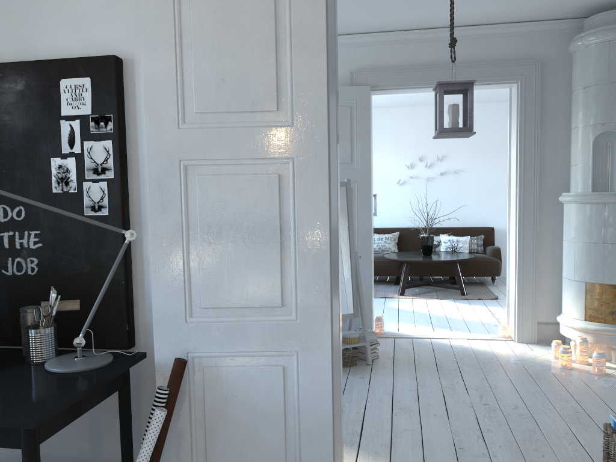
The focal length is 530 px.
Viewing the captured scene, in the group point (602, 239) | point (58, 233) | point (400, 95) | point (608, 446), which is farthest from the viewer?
point (400, 95)

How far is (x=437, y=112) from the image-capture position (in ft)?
10.9

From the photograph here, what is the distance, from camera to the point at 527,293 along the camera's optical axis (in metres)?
4.79

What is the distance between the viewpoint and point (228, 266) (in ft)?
6.48

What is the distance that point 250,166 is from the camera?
1.95m

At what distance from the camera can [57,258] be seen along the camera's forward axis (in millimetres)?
2173

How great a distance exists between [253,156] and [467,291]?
6.08m

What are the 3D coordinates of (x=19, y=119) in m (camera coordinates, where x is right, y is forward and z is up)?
(-1.17, 2.15, 0.49)

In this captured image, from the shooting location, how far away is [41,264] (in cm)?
219

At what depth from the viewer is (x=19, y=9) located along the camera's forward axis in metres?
2.18

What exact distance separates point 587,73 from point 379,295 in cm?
389

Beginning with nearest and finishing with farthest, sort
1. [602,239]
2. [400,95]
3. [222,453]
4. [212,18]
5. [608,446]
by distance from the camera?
[212,18] < [222,453] < [608,446] < [602,239] < [400,95]

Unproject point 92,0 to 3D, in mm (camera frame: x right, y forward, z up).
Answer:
(-855, 2121, 956)

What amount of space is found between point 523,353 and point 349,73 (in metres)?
2.92

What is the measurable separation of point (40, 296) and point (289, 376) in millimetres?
1089

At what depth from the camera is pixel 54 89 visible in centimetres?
212

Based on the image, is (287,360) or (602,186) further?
(602,186)

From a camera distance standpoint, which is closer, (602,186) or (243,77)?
(243,77)

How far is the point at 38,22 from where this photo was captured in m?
2.17

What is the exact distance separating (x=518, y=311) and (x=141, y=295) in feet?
12.2

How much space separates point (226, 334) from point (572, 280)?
343cm

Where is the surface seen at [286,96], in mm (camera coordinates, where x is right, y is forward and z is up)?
(-80, 1933, 523)

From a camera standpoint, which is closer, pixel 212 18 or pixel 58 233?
pixel 212 18
